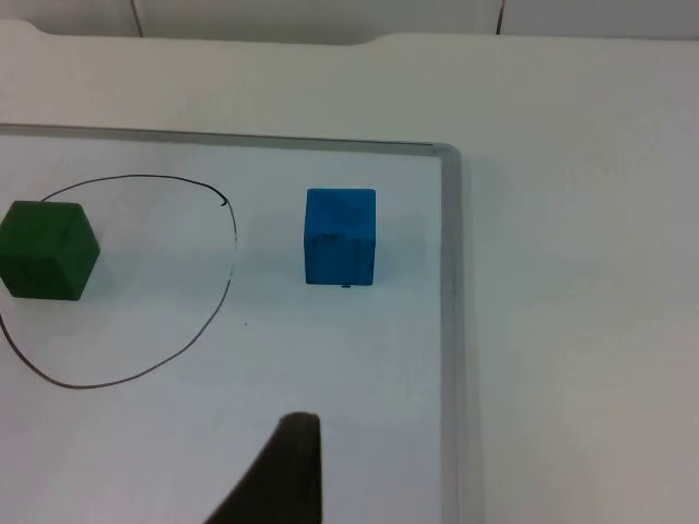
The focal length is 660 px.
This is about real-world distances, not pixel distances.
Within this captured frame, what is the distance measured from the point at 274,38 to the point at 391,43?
5.71 inches

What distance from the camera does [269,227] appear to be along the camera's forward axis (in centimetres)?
52.4

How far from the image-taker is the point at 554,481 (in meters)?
0.387

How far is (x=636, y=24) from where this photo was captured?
0.721 meters

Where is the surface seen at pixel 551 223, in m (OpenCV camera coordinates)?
(0.160, -0.045, 0.526)

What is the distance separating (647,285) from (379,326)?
19.7 cm

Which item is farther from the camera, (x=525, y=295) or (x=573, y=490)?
(x=525, y=295)

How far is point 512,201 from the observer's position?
1.784 ft

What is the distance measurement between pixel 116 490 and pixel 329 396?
13.5 centimetres

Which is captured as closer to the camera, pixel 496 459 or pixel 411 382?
pixel 496 459

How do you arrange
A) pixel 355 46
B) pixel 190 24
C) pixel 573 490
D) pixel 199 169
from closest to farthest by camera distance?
pixel 573 490 → pixel 199 169 → pixel 355 46 → pixel 190 24

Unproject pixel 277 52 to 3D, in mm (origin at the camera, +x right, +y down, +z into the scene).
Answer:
(-73, -238, 696)

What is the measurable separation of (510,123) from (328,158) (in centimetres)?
17.3

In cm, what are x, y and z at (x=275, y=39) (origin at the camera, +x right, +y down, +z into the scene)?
(-8.2, -27.6, 76.5)

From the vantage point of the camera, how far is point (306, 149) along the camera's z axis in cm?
58.7

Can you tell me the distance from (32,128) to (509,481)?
0.512 m

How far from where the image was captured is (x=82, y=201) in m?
0.547

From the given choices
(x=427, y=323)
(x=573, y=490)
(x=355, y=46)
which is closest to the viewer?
(x=573, y=490)

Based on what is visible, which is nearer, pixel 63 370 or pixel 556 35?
pixel 63 370

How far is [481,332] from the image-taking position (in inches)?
18.02

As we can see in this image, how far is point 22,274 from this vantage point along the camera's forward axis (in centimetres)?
45.3

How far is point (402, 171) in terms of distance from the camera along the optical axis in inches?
22.30

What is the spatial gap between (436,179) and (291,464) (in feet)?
1.585
